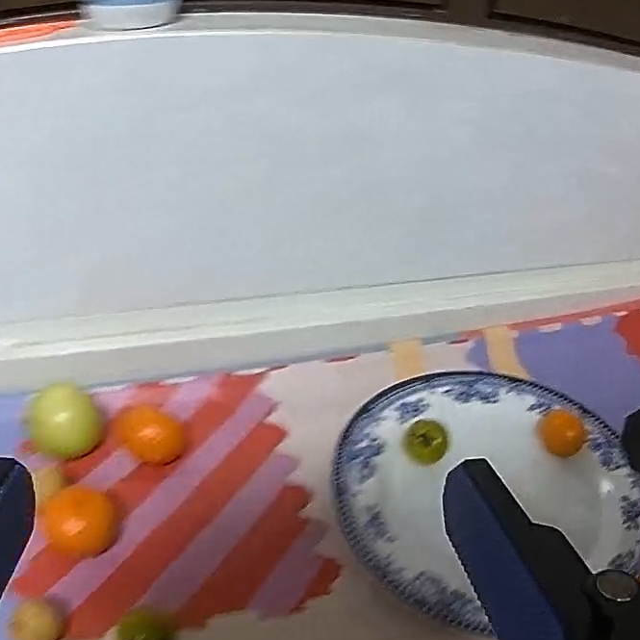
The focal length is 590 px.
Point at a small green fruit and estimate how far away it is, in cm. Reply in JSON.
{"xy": [147, 633], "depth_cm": 24.0}
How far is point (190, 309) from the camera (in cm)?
41.1
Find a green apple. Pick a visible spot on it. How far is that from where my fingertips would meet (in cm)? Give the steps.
Where the fingertips would meet: at (238, 460), depth ≈ 13.1 cm
Green apple: at (64, 418), depth ≈ 34.6 cm
Ahead = object depth - fingertip depth = 34.6 - 13.1 = 21.5 cm
Right of the fingertips ≈ -10.6 cm
Down from the fingertips ≈ 3.3 cm
Straight-line distance = √(ahead² + right² + down²) = √(21.5² + (-10.6)² + 3.3²) = 24.2 cm
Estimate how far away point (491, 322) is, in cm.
45.6
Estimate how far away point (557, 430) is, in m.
0.350
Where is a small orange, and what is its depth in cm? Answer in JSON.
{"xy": [564, 432], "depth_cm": 34.6}
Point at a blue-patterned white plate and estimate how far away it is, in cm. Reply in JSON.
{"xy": [621, 518], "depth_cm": 29.7}
